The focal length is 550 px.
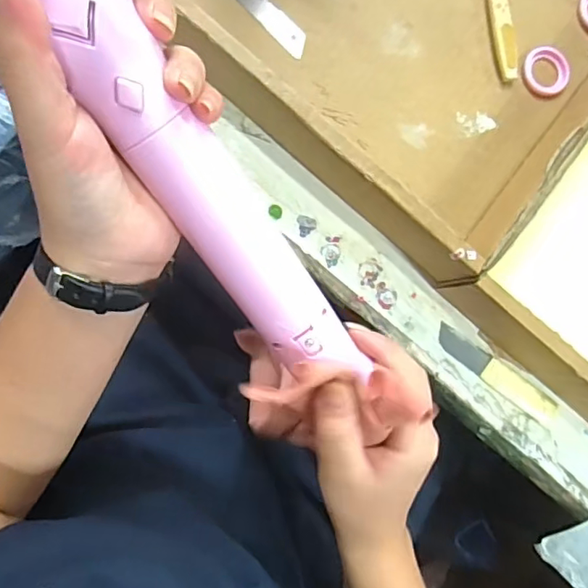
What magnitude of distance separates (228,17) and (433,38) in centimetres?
15.5

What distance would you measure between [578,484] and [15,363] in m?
0.407

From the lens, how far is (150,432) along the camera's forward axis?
424mm

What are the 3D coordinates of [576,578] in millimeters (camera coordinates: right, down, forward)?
(230, 234, 462)

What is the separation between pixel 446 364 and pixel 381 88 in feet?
0.690

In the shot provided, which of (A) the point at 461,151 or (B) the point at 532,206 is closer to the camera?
(B) the point at 532,206

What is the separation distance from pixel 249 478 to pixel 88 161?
0.287 m

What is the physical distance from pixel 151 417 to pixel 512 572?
77.5 centimetres

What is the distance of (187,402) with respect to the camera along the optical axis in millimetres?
455

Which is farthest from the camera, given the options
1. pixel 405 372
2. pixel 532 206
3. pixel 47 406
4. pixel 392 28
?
pixel 392 28

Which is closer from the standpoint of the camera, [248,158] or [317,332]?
[317,332]

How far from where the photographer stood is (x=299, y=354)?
271mm

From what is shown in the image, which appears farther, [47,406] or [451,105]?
[451,105]

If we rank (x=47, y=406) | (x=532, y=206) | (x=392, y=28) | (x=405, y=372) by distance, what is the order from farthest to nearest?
(x=392, y=28) → (x=532, y=206) → (x=405, y=372) → (x=47, y=406)

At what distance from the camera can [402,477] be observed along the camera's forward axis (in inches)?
11.53

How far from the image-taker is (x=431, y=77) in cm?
41.9

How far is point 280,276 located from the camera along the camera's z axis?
0.258 m

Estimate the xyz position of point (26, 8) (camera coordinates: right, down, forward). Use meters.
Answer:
(-0.083, -0.089, 0.166)

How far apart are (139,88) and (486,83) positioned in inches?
12.49

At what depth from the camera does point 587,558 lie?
0.450 m

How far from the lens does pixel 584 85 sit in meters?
0.447

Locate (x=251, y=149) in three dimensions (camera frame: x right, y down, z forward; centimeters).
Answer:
(-3.0, -10.1, 38.5)

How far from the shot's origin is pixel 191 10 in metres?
0.326
